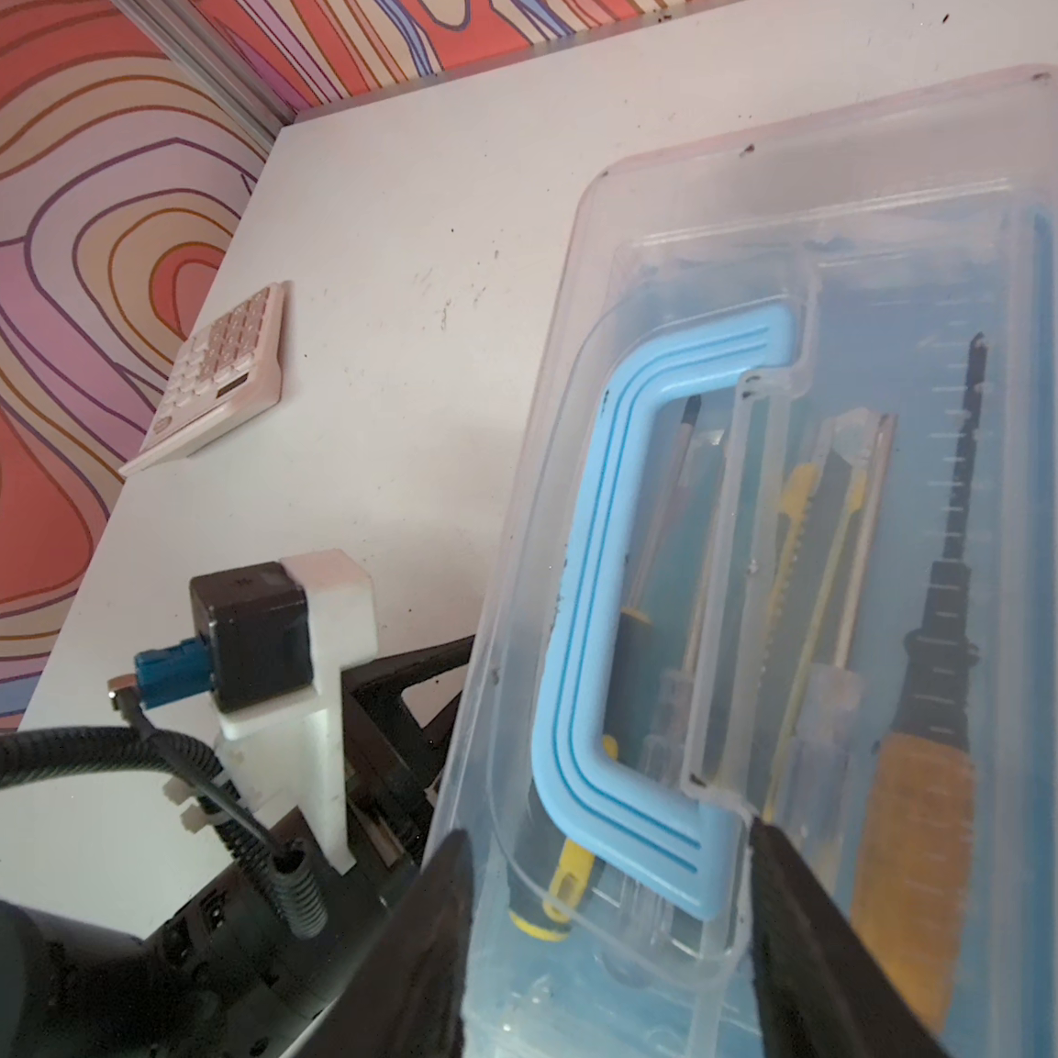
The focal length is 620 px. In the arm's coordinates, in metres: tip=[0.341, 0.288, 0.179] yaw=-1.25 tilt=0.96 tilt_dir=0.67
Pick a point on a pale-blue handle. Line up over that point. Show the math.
Pale-blue handle: pixel (669, 839)
Spot straight below the gripper: (686, 844)
Offset right in the picture: about -0.003 m
Offset up in the picture: about 0.001 m
Picture right, in the arm's axes = (cos(yaw), sin(yaw)) = (cos(-1.25), sin(-1.25)) = (0.315, -0.949)
Picture up, in the arm's axes = (-sin(yaw), cos(yaw)) = (0.949, 0.315)
Move = offset right * picture right + offset up * picture up = -0.003 * (0.315, -0.949) + 0.001 * (0.949, 0.315) = (0.000, 0.003) m
New position = tip + move = (0.341, 0.288) + (0.000, 0.003) = (0.341, 0.291) m
Distance to move = sqrt(0.000^2 + 0.003^2) = 0.003 m
Lined up already (within 0.02 m)? 0.003 < 0.02, so yes
